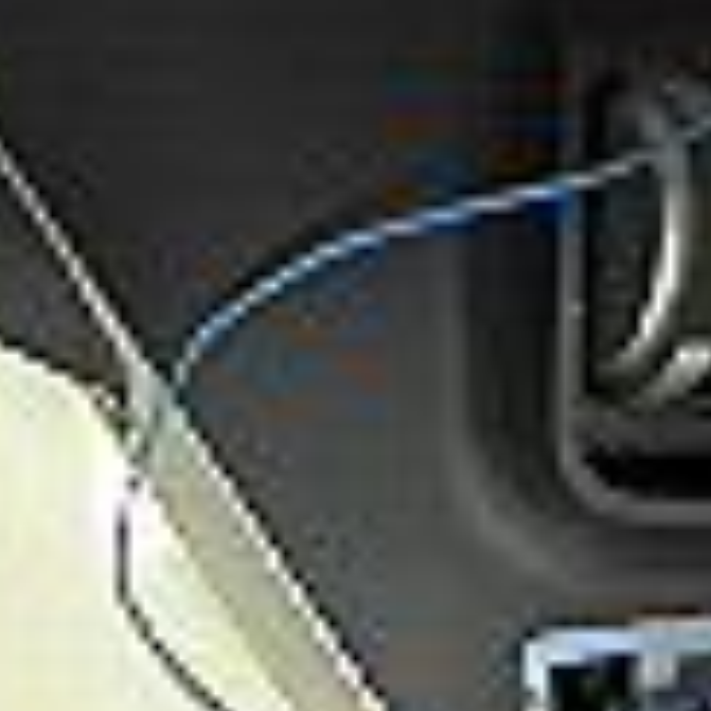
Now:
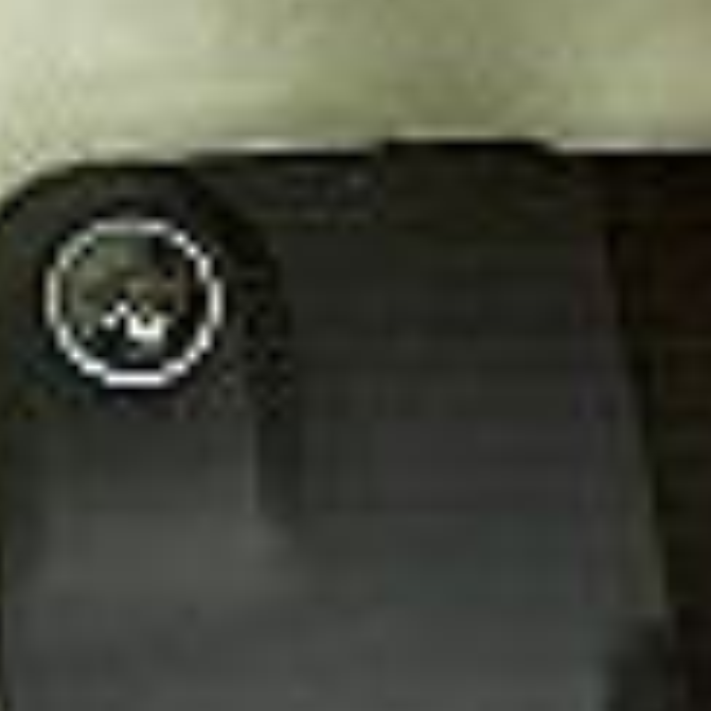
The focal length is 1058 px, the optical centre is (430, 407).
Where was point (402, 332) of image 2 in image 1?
out of view
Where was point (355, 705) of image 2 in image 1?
out of view
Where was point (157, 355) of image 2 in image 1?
out of view
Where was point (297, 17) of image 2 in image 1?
out of view
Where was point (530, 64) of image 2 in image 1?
out of view
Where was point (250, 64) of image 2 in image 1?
out of view
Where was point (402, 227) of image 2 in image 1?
out of view
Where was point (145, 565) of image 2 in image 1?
out of view
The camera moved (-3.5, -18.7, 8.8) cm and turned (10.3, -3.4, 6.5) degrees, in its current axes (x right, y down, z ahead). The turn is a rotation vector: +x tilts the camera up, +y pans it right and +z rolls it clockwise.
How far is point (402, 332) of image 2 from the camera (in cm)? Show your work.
Match in image 1: out of view, so can't triangulate
Estimated depth: about 36.6 cm
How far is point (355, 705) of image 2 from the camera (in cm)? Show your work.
Match in image 1: out of view, so can't triangulate
Estimated depth: about 33.9 cm
